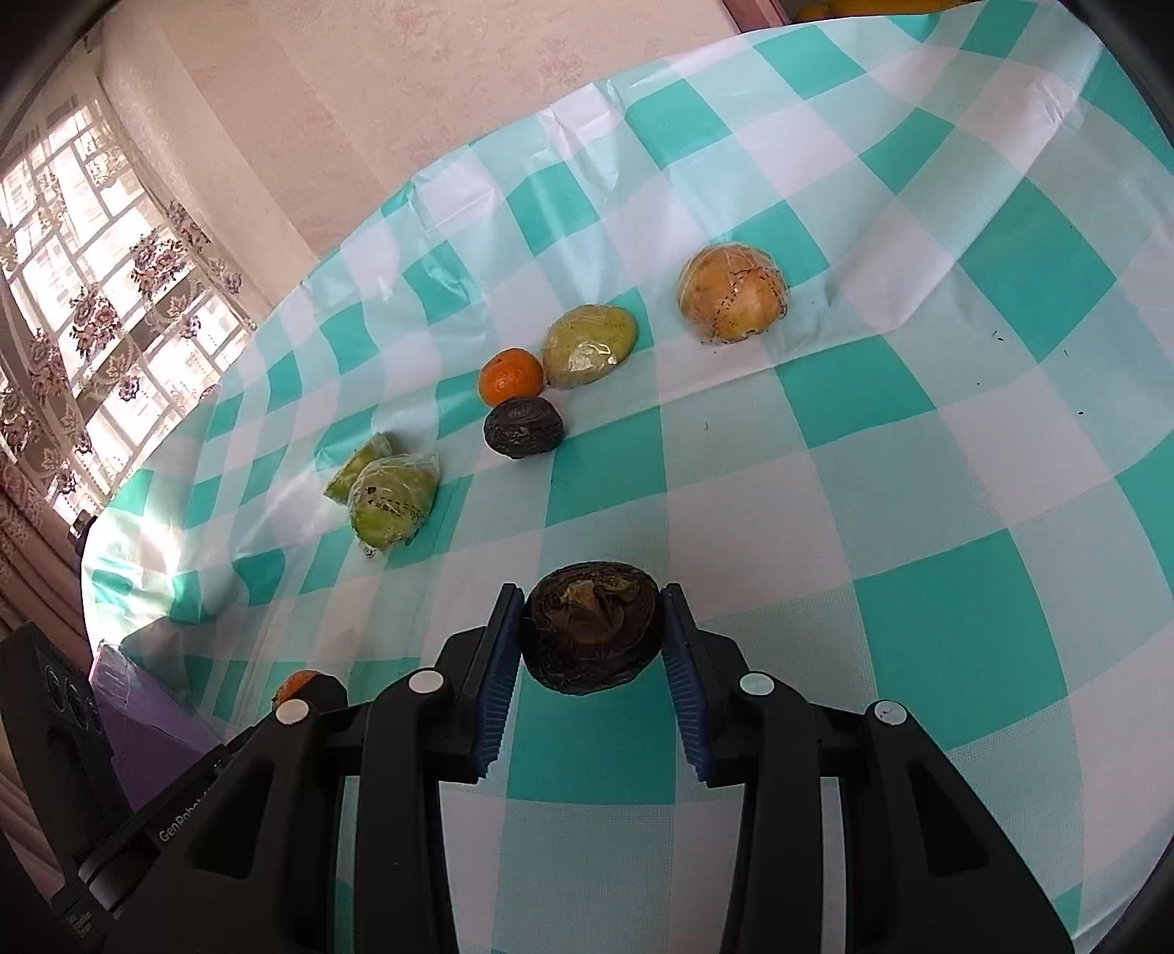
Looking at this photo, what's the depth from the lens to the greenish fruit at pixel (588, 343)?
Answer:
Roughly 24.9 cm.
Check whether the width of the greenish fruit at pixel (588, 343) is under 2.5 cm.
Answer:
No.
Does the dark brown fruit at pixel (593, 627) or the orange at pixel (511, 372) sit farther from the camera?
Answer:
The orange.
